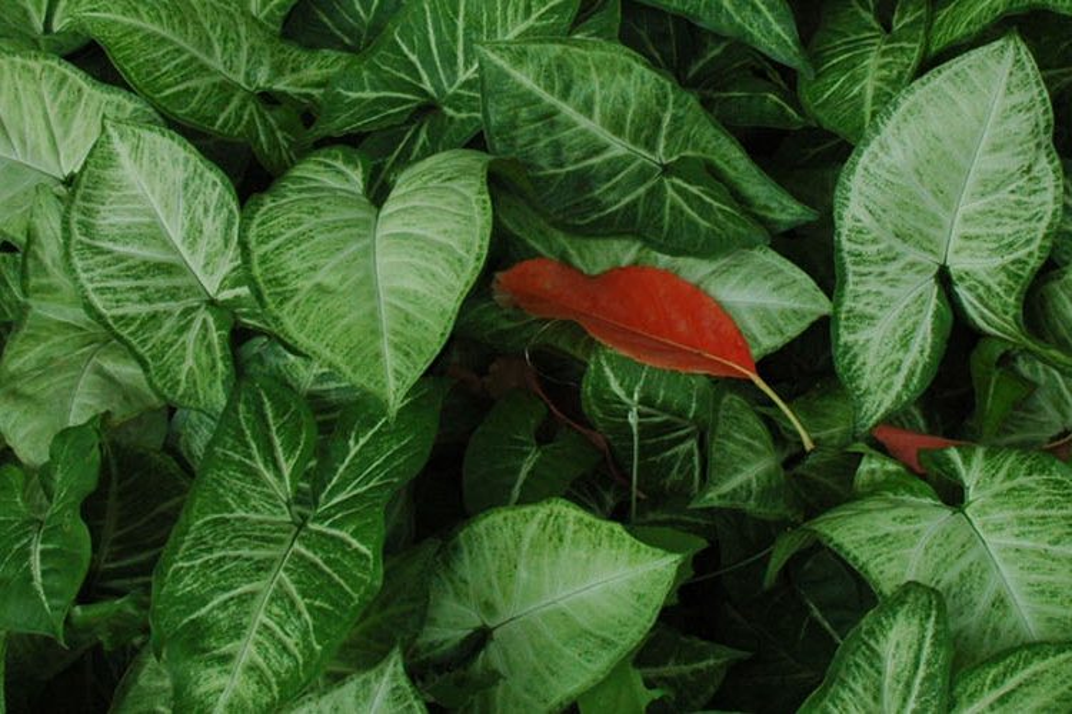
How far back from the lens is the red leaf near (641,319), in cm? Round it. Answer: Roughly 60 centimeters.
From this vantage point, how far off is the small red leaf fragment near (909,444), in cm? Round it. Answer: Roughly 61 centimeters.
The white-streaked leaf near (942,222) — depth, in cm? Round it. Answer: Roughly 58 centimeters.
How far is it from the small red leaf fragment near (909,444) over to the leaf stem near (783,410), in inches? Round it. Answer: Roughly 2 inches.
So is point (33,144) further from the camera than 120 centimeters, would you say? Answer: No.
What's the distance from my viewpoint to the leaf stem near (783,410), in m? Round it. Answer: Roughly 0.60 meters.
